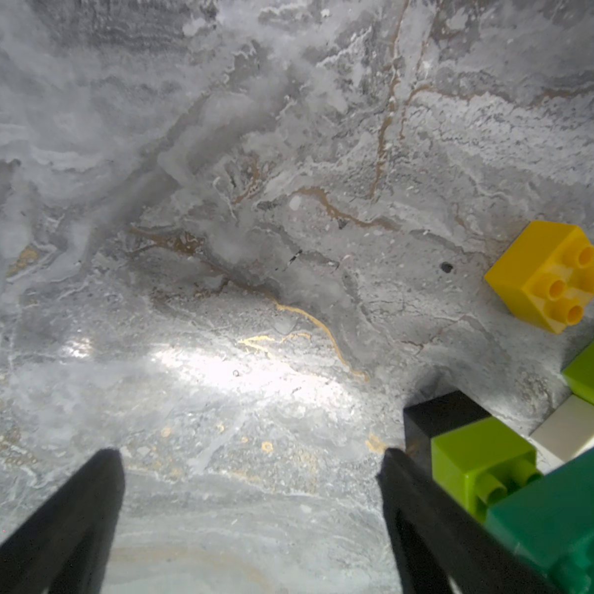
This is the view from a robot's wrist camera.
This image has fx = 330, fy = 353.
Horizontal alignment with the lime brick at pixel (481, 459) requires moving which way, left or right?
=> Right.
how far in front of the tool tip is the yellow brick at pixel (547, 277), along the approach
=> 5.7 centimeters.
From the fingertips, how far forward (along the gripper axis) is the lime brick at pixel (481, 459)?
=> 2.1 centimeters.
My fingers vs the yellow brick at pixel (547, 277): how far apart, left to right?
=> Right 11.7 centimeters.
In the gripper frame, how far must I translate up or down so I'm aligned with the yellow brick at pixel (547, 277)?
=> Up 3.0 centimeters.
